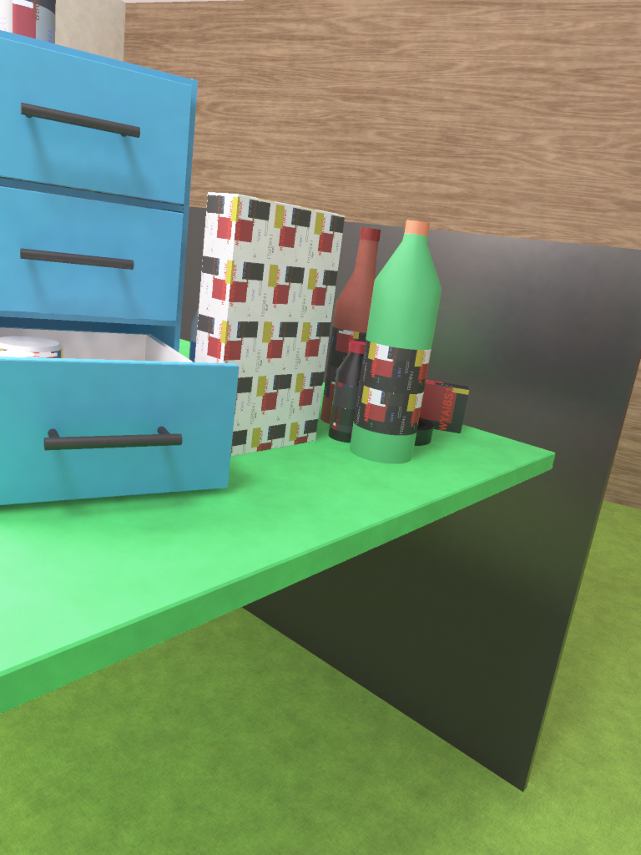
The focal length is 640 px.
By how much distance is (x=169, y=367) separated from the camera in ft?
1.985

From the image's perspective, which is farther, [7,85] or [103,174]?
[103,174]

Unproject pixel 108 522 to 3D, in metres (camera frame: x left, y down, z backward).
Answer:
(0.193, 0.086, -0.581)

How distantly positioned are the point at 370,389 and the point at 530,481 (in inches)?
26.54

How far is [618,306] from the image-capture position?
1.209 metres

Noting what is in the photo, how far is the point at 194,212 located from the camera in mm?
1972

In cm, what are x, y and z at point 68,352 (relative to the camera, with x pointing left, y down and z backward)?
(33.9, -10.0, -85.7)

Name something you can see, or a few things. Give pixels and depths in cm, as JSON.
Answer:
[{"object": "box", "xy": [269, 312], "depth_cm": 77.7}]

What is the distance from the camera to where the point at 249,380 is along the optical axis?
30.86 inches

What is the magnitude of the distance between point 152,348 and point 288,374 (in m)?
0.199

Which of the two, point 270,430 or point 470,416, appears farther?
point 470,416

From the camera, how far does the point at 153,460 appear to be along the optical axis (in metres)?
0.625

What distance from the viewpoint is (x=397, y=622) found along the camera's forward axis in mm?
1648

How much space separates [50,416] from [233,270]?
268 millimetres

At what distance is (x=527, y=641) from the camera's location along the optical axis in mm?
1417

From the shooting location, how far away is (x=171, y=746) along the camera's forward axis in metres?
1.467

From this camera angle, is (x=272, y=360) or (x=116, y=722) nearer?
(x=272, y=360)

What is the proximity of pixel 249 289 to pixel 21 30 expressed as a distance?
475 millimetres
